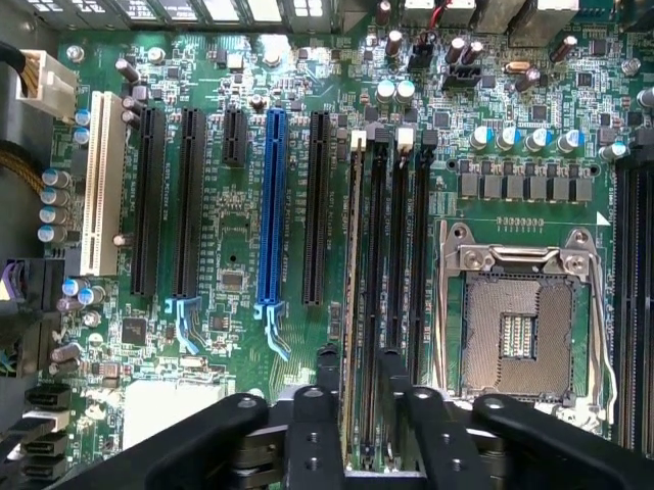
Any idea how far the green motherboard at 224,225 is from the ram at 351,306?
7.2 cm.
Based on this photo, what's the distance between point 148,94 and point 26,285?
10.5 cm.
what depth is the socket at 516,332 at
18.5 cm.
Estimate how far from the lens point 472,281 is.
18.5 cm.
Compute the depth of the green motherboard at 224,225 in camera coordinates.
19.5 cm.
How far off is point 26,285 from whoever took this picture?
17.3 cm.
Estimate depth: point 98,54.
20.0 cm.
